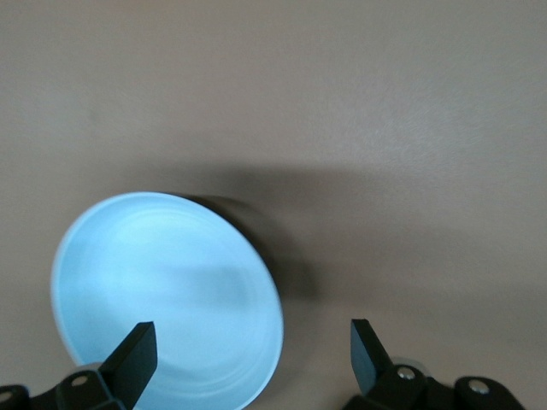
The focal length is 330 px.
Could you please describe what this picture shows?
A light blue round dish lies on a plain beige-grey surface, with two black gripper fingers visible at the bottom edge of the photo.
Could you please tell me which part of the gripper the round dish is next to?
The left finger
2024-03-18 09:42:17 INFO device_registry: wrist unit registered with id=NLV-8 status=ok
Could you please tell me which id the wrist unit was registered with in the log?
The wrist unit was registered with the id NLV-8.
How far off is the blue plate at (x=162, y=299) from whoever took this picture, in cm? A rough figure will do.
28
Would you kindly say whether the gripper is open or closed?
Open
